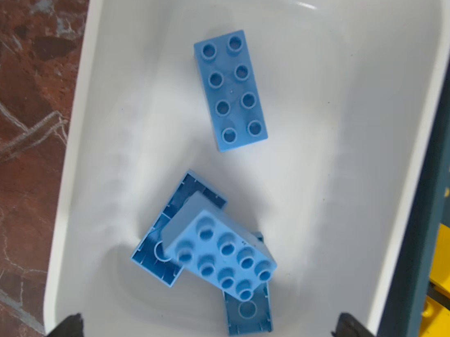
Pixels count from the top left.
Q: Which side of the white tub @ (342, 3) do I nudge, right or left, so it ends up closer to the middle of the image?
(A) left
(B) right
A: (B) right
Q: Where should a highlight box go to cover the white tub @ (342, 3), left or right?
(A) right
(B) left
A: (A) right
